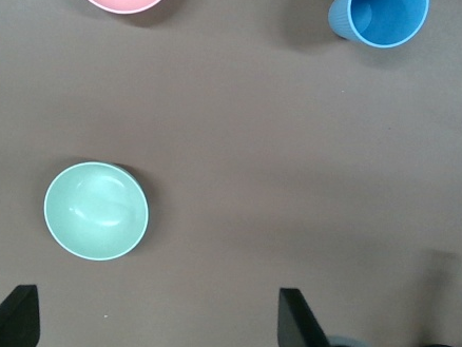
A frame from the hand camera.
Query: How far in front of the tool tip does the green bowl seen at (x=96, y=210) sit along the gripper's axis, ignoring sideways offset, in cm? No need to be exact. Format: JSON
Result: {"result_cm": 41}
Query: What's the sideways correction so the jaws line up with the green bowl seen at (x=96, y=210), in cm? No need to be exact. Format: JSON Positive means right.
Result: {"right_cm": -12}
